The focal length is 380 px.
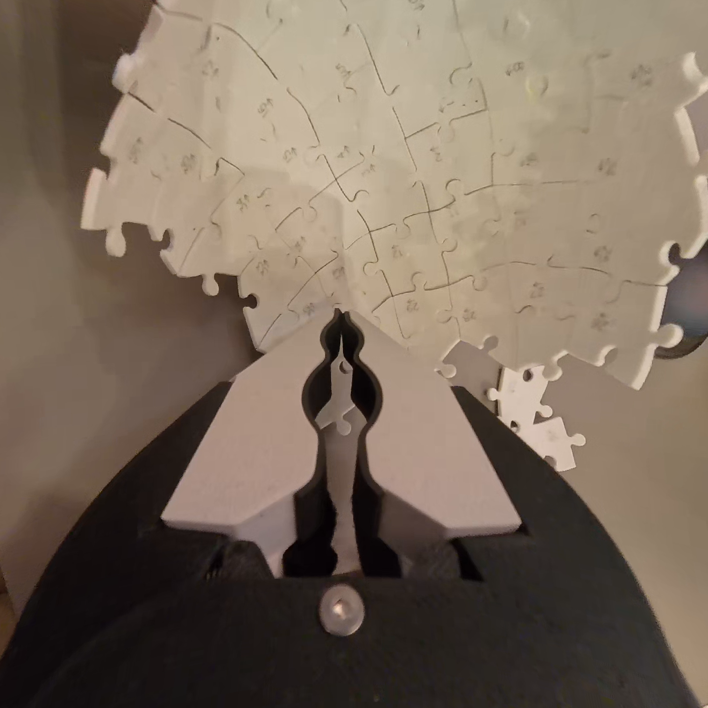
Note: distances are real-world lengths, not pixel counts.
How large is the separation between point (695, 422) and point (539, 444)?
110mm

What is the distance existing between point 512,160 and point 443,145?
21 millimetres

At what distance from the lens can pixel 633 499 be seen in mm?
198

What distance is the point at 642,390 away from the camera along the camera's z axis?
20.7 centimetres

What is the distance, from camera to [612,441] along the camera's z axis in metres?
0.20

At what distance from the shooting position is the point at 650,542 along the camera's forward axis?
199mm

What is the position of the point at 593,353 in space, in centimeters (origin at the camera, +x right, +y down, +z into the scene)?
(6.8, 0.0, 11.0)

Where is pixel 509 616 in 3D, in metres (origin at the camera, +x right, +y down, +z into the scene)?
(0.020, 0.034, 0.050)

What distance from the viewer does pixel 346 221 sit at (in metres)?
0.13

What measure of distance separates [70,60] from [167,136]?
0.09m

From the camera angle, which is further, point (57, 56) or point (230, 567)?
point (57, 56)

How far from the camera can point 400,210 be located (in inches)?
5.08

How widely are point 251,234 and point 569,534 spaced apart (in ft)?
0.37

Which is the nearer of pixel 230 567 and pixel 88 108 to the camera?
pixel 230 567

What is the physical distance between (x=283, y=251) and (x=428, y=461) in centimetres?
8.8

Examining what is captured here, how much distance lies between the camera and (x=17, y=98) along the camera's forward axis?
0.13 meters

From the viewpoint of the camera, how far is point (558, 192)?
107 mm

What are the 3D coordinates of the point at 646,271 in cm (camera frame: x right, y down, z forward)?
(7.2, -2.1, 9.7)

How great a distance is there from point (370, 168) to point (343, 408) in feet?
0.29

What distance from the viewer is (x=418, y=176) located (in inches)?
4.81
